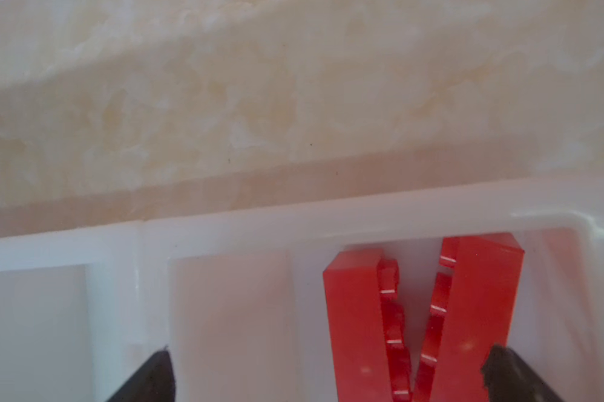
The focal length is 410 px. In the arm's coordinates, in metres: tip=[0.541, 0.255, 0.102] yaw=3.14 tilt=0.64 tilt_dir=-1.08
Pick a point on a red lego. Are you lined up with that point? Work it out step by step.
Red lego: pixel (367, 317)
Spot straight below the gripper: (370, 311)
Gap right in the image ~ -0.002 m
Gap up in the image ~ -0.002 m
Image right, in the arm's axes = (cos(yaw), sin(yaw)) = (cos(3.14), sin(3.14)) = (-1.000, 0.002)
Image up, in the arm's axes = (-sin(yaw), cos(yaw)) = (-0.002, -1.000)
Move = gap right * image right + gap up * image up = -0.002 * (-1.000, 0.002) + (-0.002) * (-0.002, -1.000) = (0.002, 0.002) m
New position = tip + move = (0.541, 0.255) + (0.002, 0.002) = (0.543, 0.257) m
Distance to move = sqrt(0.002**2 + 0.002**2) = 0.003 m
Lined up (within 0.02 m)? 0.003 < 0.02, so yes
